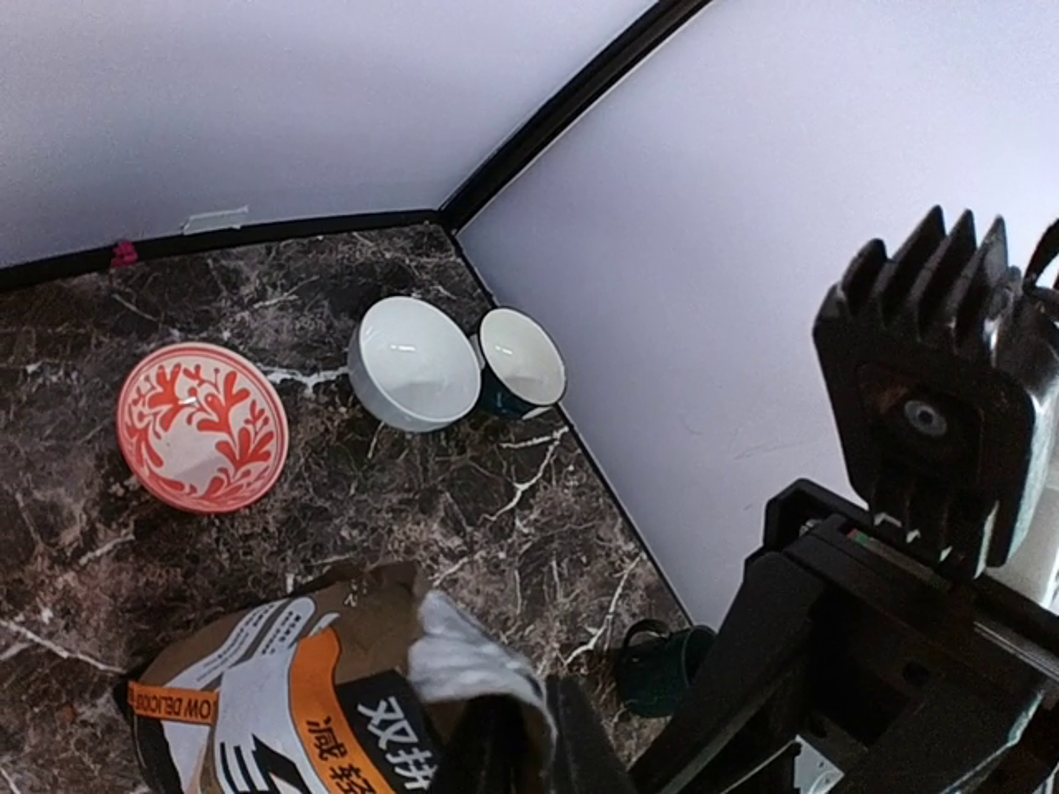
> what is distance of the red-patterned bowl near column 204, row 439 to the camera
Report lengths in mm.
350 millimetres
> Can you estimate how wide the white bowl near column 414, row 363 actually is? Report lengths in mm.
112 millimetres
> Checking: how far is the white bowl near column 414, row 363 from my camera right now? Report lengths in mm.
495 millimetres
